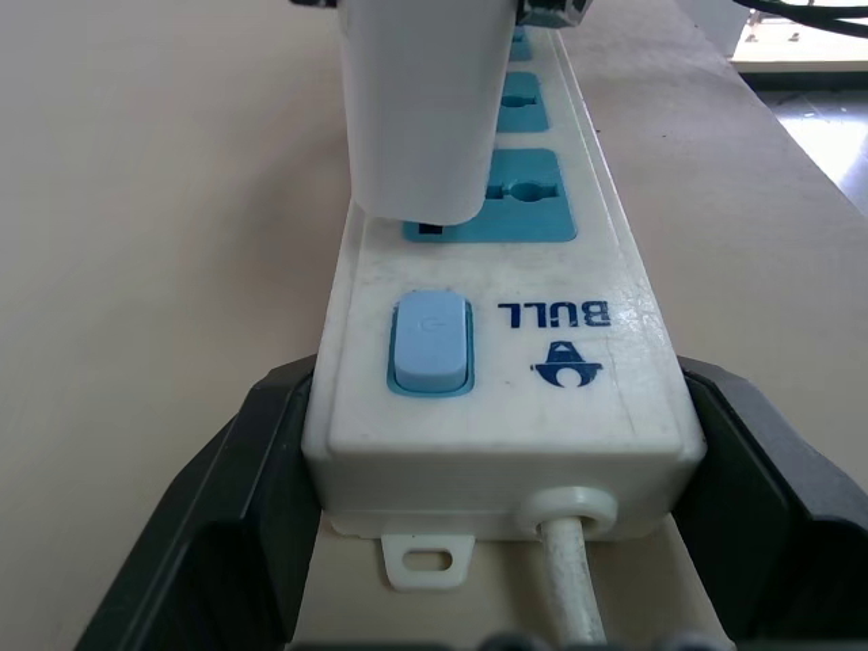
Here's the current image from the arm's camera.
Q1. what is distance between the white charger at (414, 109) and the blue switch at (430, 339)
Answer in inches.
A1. The real-world distance between the white charger at (414, 109) and the blue switch at (430, 339) is approximately 1.3 in.

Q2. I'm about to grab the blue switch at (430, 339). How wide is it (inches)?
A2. To fit around the blue switch at (430, 339), the fingers should spread 0.5 in.

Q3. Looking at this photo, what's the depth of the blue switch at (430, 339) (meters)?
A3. In camera coordinates, the blue switch at (430, 339) has a depth of 0.082 m.

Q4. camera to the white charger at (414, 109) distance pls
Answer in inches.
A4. From where the picture was taken, the white charger at (414, 109) is about 3.0 in away.

